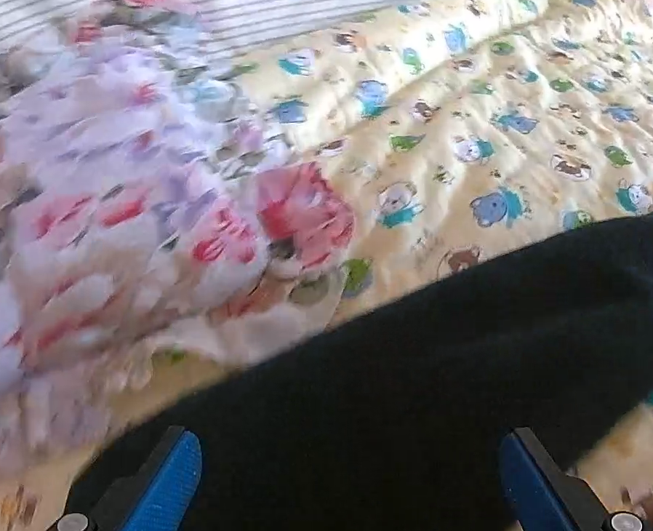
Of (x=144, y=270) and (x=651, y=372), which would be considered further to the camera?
(x=144, y=270)

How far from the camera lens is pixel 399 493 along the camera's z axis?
5.95 inches

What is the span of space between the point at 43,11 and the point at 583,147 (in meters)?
0.426

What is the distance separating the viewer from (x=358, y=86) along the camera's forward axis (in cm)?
34.8

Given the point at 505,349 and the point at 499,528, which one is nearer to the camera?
the point at 499,528

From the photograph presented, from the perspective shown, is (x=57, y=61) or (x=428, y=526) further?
(x=57, y=61)

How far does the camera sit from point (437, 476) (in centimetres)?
15.3

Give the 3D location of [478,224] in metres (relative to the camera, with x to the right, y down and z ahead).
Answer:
(0.087, -0.025, 0.249)

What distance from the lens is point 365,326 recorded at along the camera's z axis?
0.622 feet

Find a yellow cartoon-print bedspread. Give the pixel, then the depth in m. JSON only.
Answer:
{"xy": [541, 98], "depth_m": 0.337}

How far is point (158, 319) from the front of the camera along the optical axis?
0.756 ft

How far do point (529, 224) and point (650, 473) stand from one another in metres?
0.154

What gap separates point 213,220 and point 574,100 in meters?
0.318

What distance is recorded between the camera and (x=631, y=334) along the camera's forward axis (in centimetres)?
17.5

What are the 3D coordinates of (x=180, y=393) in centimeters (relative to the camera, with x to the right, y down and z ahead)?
(-7.5, 6.4, 21.3)

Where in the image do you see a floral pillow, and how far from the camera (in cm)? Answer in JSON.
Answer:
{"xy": [53, 228], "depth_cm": 21.3}

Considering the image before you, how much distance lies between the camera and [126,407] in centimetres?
20.8

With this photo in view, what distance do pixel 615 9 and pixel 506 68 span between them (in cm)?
24.8

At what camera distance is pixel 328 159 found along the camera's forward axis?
0.303m
